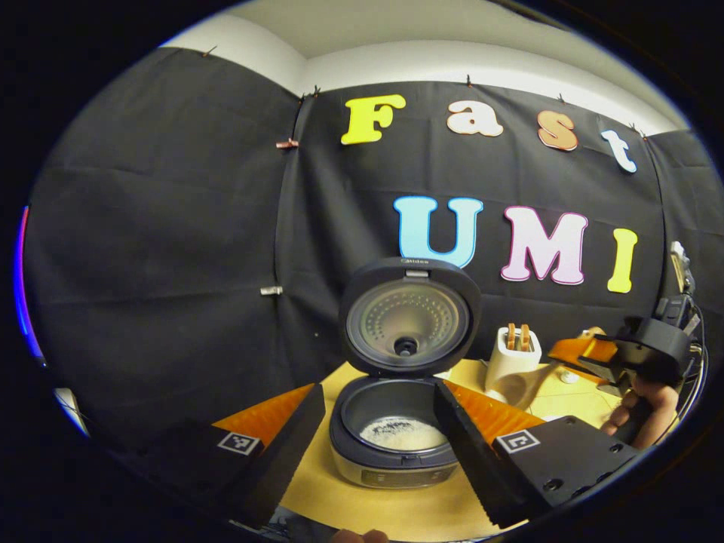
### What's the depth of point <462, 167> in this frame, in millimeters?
794 mm

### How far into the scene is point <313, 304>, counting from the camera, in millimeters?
1037 mm

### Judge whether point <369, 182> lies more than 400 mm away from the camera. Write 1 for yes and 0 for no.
1

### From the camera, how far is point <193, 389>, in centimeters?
60.0 cm

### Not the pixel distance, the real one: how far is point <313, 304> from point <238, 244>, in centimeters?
43.2 cm

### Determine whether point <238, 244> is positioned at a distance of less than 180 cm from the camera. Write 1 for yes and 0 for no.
1

